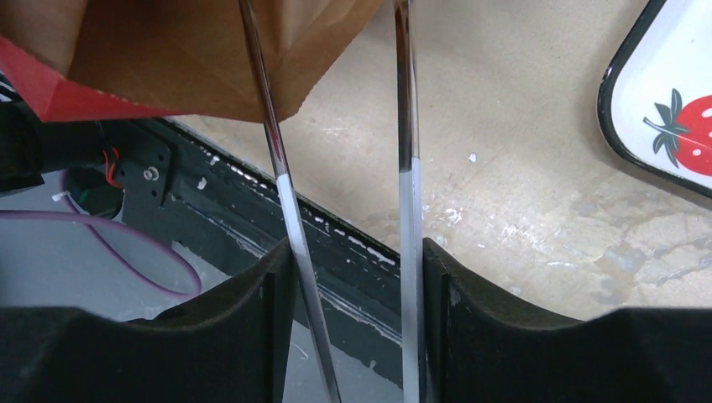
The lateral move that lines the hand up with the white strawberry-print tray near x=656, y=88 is 16.8 cm right.
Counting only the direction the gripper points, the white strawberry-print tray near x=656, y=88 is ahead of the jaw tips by 9.7 cm.
